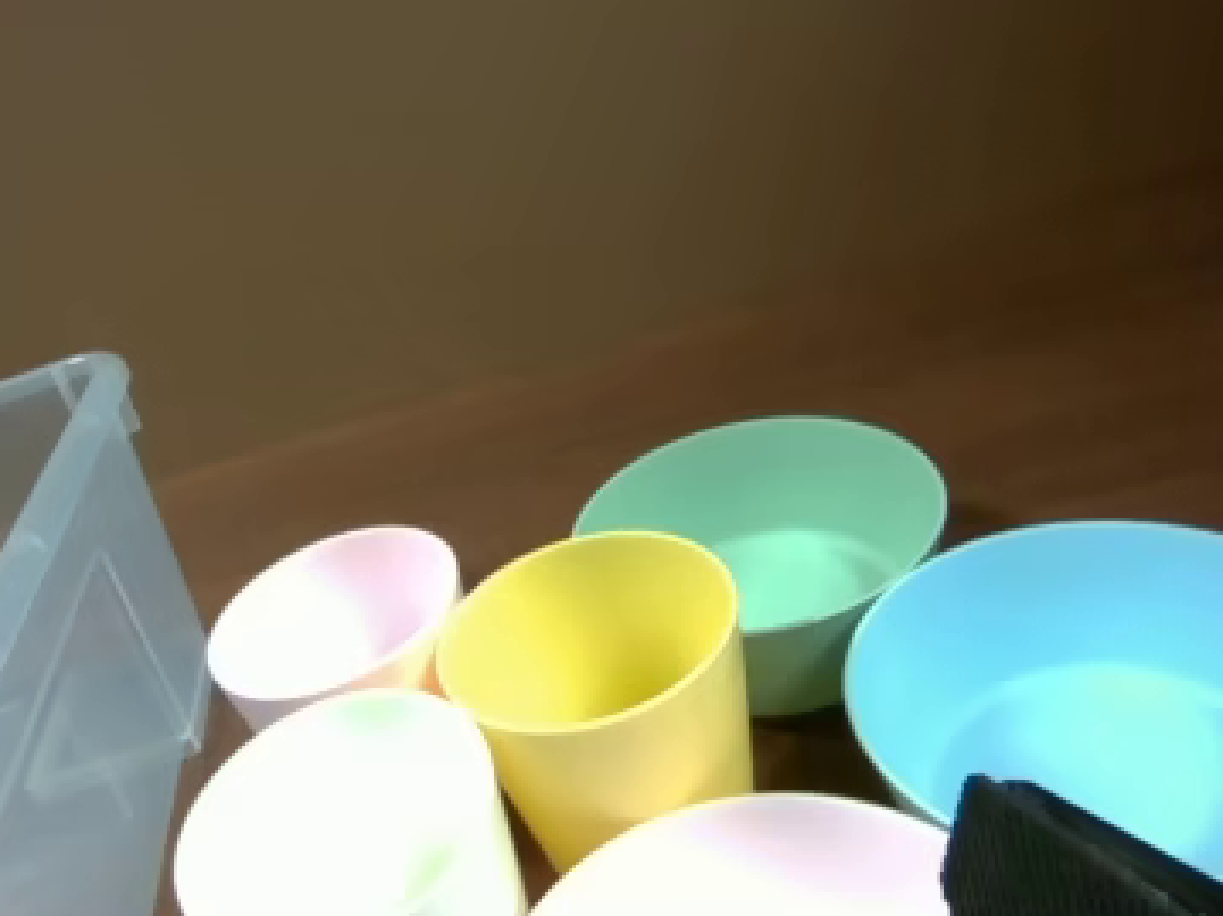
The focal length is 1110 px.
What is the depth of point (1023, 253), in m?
0.560
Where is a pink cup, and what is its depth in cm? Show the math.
Pixel: (328, 628)
Edges: (209, 655), (457, 592)
Span in the image = sqrt((457 - 209)^2 + (655 - 592)^2) = 256 px
Real span ≈ 7.5 cm
Depth = focal length * real span / span in the image = 1110 * 7.5 / 256 = 32.5 cm
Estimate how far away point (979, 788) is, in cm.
9.3
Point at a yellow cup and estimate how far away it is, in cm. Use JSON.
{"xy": [591, 672], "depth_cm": 31.8}
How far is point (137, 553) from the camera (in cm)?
34.9
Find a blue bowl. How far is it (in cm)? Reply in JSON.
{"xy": [1129, 662], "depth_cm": 30.8}
